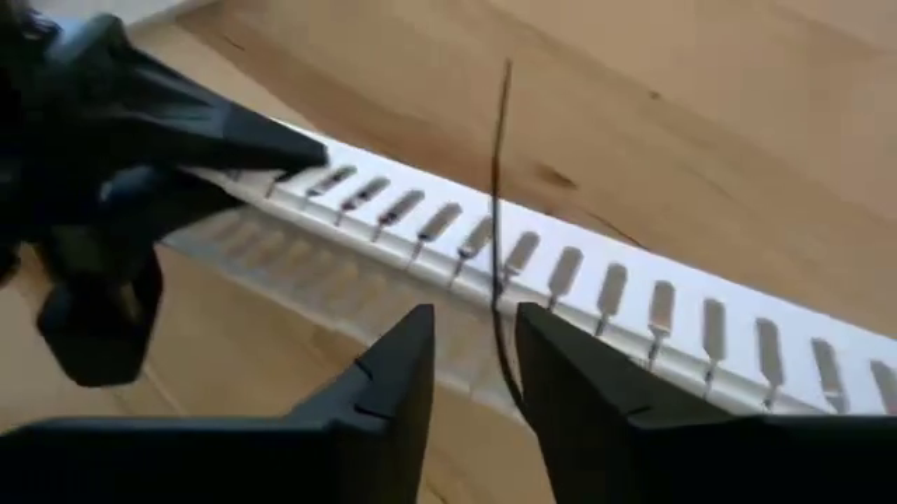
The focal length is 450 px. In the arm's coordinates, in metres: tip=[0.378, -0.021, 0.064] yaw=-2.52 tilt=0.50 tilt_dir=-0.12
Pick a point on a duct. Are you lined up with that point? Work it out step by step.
Duct: at (589, 293)
Going straight down, the gripper lands at: (550, 287)
Gap right in the image ≈ 0.020 m
Gap up in the image ≈ 0.003 m
Image right, in the arm's axes = (cos(yaw), sin(yaw)) = (cos(-2.52), sin(-2.52)) = (-0.813, -0.582)
Image up, in the arm's axes = (-sin(yaw), cos(yaw)) = (0.582, -0.813)
Move = gap right × image right + gap up × image up = 0.020 × (-0.813, -0.582) + 0.003 × (0.582, -0.813) = (-0.015, -0.014) m
New position = tip + move = (0.378, -0.021) + (-0.015, -0.014) = (0.363, -0.035) m
Length of the move = √((-0.015)² + (-0.014)²) = 0.021 m
Lined up (within 0.02 m)? 0.021 ≥ 0.02, so no
